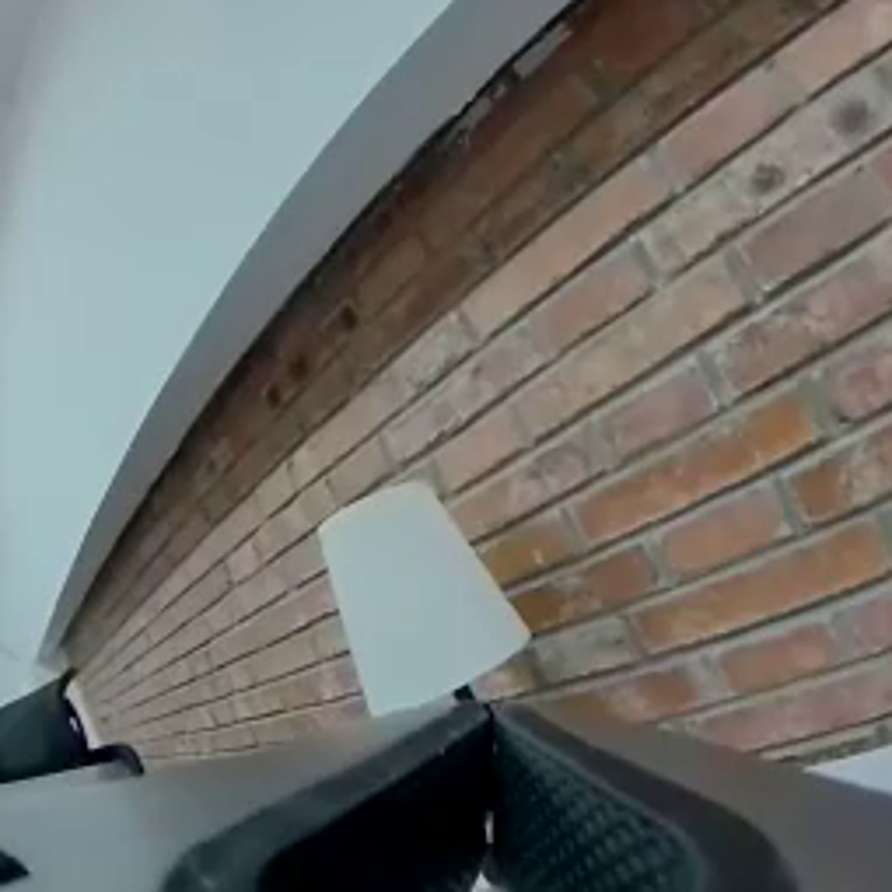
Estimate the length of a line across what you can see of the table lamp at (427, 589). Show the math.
Real size ≈ 12.6 cm
Edge pixels: (346, 615), (486, 572)
Size in the image = √((486 - 346)² + (615 - 572)²) = 146 px
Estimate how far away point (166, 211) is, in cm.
61.8
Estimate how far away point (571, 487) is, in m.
0.500
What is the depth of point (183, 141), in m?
0.578
